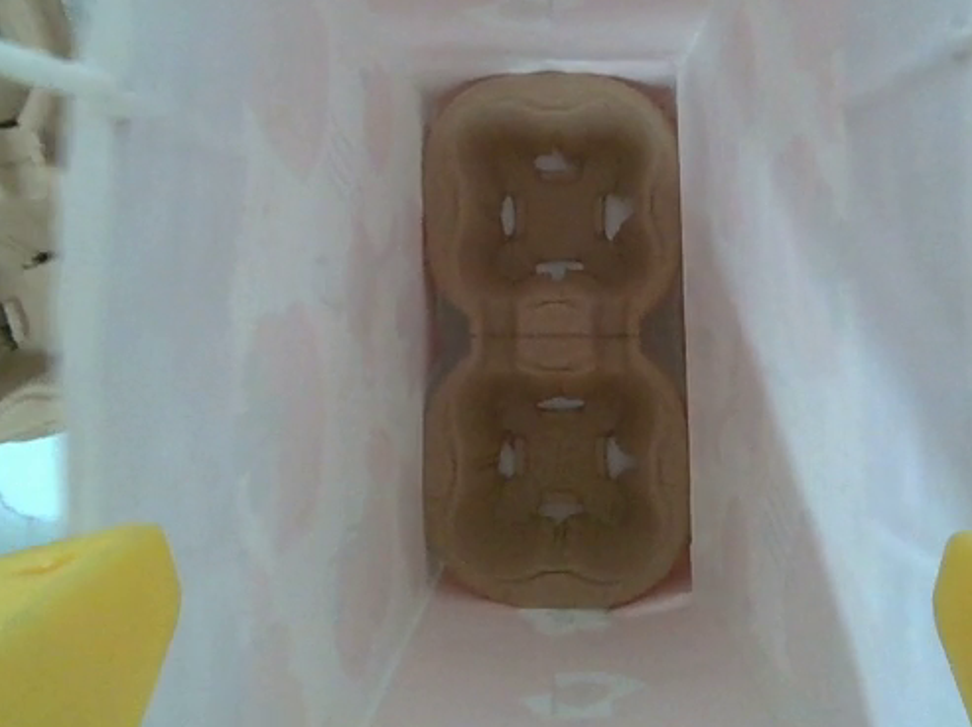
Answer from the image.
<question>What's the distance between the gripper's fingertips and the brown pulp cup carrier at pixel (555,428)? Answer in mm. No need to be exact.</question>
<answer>about 259mm</answer>
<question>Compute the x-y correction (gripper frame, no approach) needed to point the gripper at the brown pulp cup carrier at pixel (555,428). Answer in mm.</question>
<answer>1mm to the left / 139mm down</answer>
